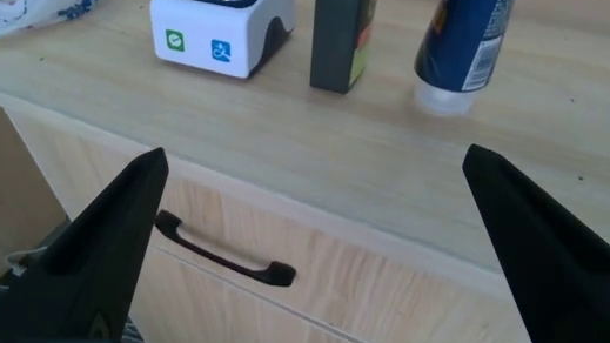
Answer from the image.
pixel [342, 331] distance from lens (millimetres) = 319
depth order pixel [140, 21] vs pixel [208, 251] - farther = pixel [140, 21]
range to pixel [52, 48] (millimetres) = 359
